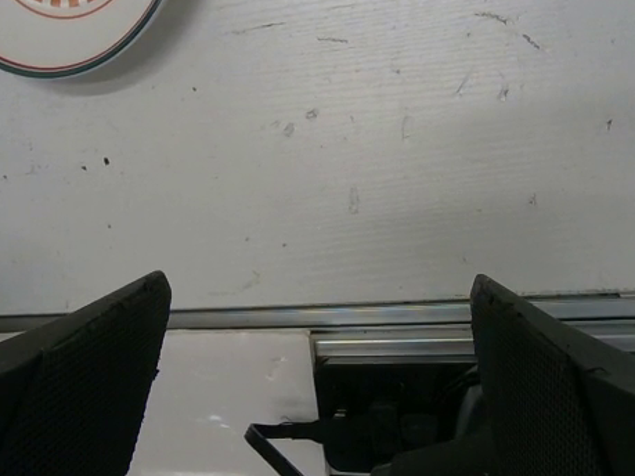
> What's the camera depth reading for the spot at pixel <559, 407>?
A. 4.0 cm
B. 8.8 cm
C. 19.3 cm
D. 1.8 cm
B.
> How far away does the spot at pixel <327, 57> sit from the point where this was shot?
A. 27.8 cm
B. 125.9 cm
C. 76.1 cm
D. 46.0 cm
A.
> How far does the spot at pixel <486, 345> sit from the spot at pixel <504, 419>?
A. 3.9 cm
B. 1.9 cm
B.
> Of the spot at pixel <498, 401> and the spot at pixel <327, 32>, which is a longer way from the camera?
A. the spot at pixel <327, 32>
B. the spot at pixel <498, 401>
A.
